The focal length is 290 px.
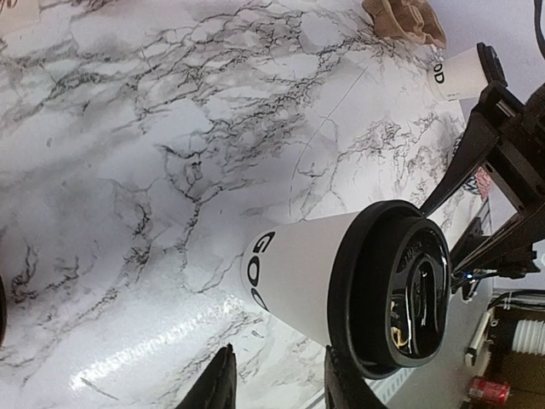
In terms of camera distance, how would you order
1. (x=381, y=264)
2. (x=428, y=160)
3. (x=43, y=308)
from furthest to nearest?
(x=428, y=160)
(x=43, y=308)
(x=381, y=264)

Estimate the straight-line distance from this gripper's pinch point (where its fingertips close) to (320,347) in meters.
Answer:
0.170

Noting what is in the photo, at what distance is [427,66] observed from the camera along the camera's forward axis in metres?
0.408

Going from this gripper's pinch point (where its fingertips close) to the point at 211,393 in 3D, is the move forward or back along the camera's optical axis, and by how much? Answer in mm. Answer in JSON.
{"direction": "back", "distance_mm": 29}

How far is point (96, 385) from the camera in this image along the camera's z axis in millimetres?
137

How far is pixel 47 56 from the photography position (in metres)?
0.126

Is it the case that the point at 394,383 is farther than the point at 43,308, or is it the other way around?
the point at 394,383

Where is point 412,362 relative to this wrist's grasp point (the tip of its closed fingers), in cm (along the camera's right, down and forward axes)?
(5.9, 1.5, 1.4)

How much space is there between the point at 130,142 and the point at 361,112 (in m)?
0.231

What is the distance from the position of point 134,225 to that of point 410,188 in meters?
0.313

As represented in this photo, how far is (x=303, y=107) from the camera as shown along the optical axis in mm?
241

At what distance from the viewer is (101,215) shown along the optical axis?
0.151m

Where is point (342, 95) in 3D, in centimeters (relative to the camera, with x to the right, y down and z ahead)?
(6.6, -11.7, 27.2)

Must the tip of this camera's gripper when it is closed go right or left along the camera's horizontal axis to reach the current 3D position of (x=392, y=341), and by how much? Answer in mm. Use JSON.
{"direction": "right", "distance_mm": 44}

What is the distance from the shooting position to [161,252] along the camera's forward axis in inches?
6.73

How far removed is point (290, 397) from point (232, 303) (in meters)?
0.114

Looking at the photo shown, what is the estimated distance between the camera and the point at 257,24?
218mm

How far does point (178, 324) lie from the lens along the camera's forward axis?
0.570 ft

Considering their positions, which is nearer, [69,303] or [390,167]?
[69,303]

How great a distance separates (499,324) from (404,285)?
73.8 centimetres

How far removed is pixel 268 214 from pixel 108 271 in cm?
12.1

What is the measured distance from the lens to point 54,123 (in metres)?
0.133

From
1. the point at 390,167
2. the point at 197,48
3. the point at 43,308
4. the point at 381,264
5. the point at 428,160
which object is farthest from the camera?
the point at 428,160

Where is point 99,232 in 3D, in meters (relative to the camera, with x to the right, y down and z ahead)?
(-0.107, 0.013, 0.149)

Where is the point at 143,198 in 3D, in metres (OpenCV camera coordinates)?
(-0.084, -0.007, 0.166)

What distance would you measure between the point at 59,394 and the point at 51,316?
56mm

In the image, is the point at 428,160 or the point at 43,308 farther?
the point at 428,160
